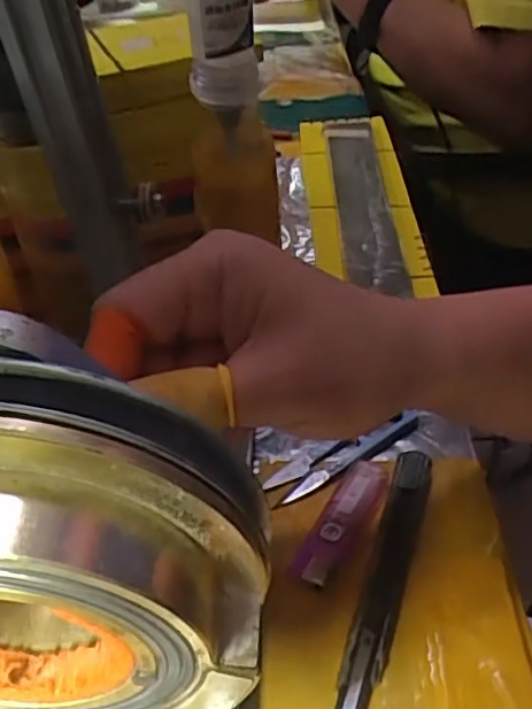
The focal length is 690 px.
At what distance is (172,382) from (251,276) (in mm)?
47

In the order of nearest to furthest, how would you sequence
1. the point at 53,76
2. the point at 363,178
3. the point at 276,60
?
the point at 53,76, the point at 363,178, the point at 276,60

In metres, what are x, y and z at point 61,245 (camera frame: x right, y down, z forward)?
(-0.128, -0.068, 0.440)

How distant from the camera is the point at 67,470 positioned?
0.145m

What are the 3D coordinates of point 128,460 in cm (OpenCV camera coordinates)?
(-2.9, 2.2, 14.6)

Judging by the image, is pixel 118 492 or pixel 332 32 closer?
pixel 118 492

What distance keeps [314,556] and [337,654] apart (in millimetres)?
46

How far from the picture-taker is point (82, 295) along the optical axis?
471 millimetres

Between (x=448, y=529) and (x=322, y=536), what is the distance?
0.222 feet

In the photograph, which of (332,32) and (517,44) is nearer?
(517,44)

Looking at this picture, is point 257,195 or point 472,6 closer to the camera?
point 257,195

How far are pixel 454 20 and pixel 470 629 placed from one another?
0.680m

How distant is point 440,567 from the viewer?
1.064 feet

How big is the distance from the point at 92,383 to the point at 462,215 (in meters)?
0.830

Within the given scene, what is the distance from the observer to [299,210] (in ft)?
1.938

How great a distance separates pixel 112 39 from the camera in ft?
1.543

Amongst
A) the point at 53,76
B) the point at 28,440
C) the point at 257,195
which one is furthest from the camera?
the point at 257,195

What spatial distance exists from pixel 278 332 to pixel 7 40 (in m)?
0.154

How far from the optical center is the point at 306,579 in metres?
0.317

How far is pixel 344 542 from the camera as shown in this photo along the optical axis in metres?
0.330

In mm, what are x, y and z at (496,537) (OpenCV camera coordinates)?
(117, 93, 338)

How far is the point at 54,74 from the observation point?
277 mm

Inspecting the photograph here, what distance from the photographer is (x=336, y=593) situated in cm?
31.5
